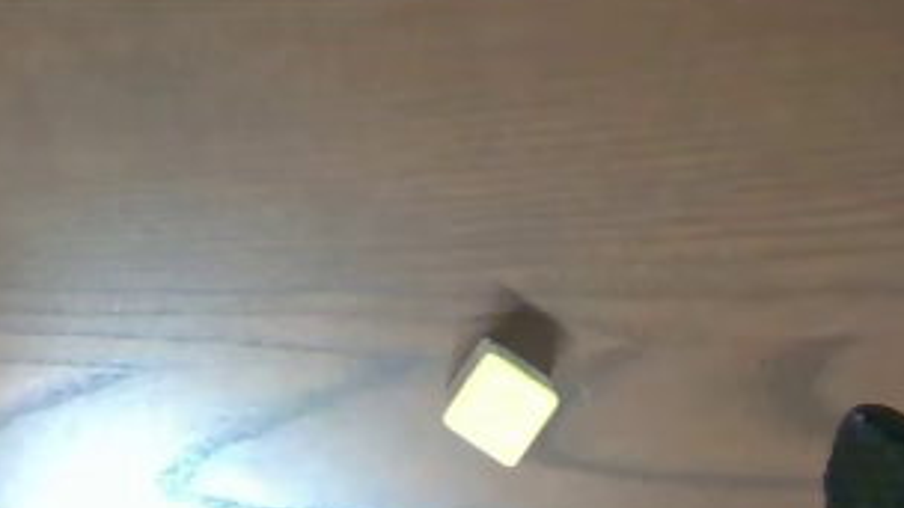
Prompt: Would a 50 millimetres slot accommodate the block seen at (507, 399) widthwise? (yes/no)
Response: yes

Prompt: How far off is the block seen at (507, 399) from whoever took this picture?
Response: 337 millimetres

